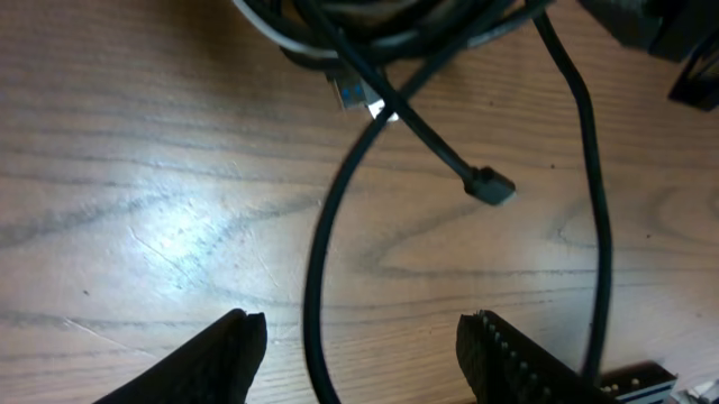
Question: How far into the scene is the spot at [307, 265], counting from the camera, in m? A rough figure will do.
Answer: 0.20 m, roughly.

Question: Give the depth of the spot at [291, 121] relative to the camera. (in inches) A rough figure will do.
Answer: Its depth is about 7 in.

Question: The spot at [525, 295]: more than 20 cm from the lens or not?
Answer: Yes.

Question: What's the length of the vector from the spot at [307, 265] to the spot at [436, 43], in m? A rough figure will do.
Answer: About 0.13 m, straight-line.

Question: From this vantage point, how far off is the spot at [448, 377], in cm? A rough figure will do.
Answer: Roughly 28 cm.

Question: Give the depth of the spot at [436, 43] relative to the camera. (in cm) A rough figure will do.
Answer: About 11 cm.

